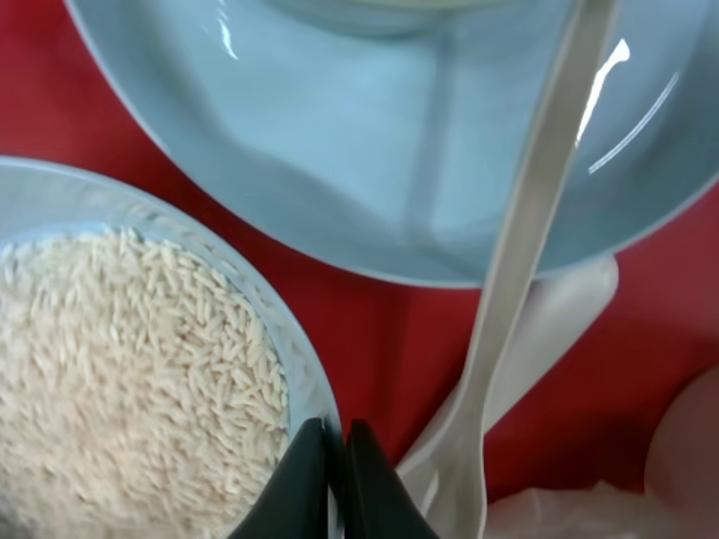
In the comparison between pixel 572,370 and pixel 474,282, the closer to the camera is pixel 474,282.
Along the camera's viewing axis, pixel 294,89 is 12 centimeters out.
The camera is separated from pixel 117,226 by 11 centimeters.
